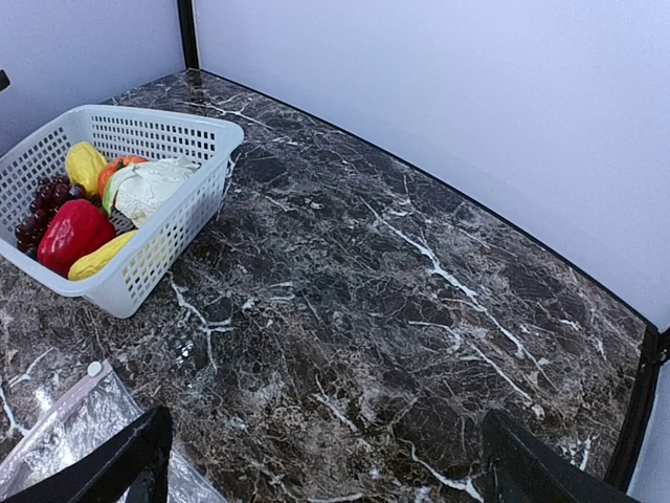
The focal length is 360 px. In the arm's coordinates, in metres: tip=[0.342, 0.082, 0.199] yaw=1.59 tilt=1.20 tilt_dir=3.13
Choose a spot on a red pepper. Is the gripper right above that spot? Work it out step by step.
Red pepper: pixel (80, 230)
Going straight down, the gripper lands at: (312, 491)
Offset right in the picture ≈ -0.259 m
Offset up in the picture ≈ 0.216 m
Picture right, in the arm's axes = (cos(yaw), sin(yaw)) = (cos(1.59), sin(1.59)) = (-0.019, 1.000)
Picture up, in the arm's axes = (-sin(yaw), cos(yaw)) = (-1.000, -0.019)
Move = offset right · picture right + offset up · picture up = -0.259 · (-0.019, 1.000) + 0.216 · (-1.000, -0.019) = (-0.211, -0.263) m
Goal = tip + move = (0.342, 0.082) + (-0.211, -0.263) = (0.131, -0.181) m
Distance to move = √((-0.211)² + (-0.263)²) = 0.337 m
Lined up (within 0.02 m)? 0.337 ≥ 0.02, so no
